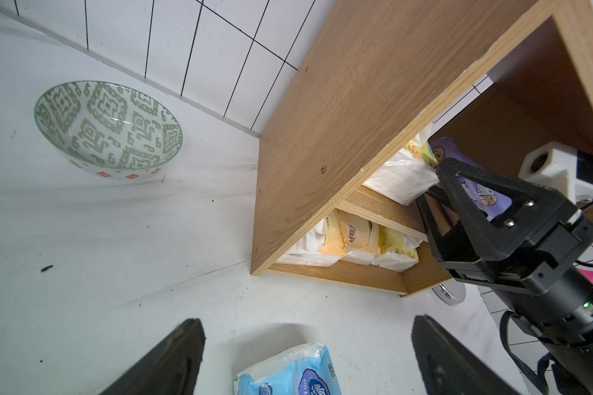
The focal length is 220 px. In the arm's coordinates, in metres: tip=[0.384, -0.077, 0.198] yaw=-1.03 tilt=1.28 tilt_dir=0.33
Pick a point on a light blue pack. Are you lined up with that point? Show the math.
Light blue pack: at (298, 373)
Spot straight below the gripper: (191, 375)
Offset right in the image ≈ 0.096 m
Offset up in the image ≈ 0.004 m
Image right, in the arm's axes = (cos(yaw), sin(yaw)) = (cos(-1.03), sin(-1.03)) = (0.515, -0.857)
Image up, in the arm's axes = (-sin(yaw), cos(yaw)) = (0.857, 0.515)
Move = offset right * image right + offset up * image up = 0.096 * (0.515, -0.857) + 0.004 * (0.857, 0.515) = (0.053, -0.080) m
Target = tip + move = (0.384, -0.077) + (0.053, -0.080) = (0.437, -0.157) m
Length of the move = sqrt(0.053^2 + (-0.080)^2) = 0.096 m
Lined up (within 0.02 m)? 0.096 >= 0.02, so no
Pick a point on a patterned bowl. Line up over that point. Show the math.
Patterned bowl: at (117, 134)
Spot straight below the gripper: (191, 375)
Offset right in the image ≈ -0.160 m
Offset up in the image ≈ 0.211 m
Image right, in the arm's axes = (cos(yaw), sin(yaw)) = (cos(-1.03), sin(-1.03)) = (0.515, -0.857)
Image up, in the arm's axes = (-sin(yaw), cos(yaw)) = (0.857, 0.515)
Move = offset right * image right + offset up * image up = -0.160 * (0.515, -0.857) + 0.211 * (0.857, 0.515) = (0.098, 0.246) m
Target = tip + move = (0.384, -0.077) + (0.098, 0.246) = (0.482, 0.169) m
Length of the move = sqrt(0.098^2 + 0.246^2) = 0.265 m
Lined up before the move (within 0.02 m)? 0.265 >= 0.02, so no
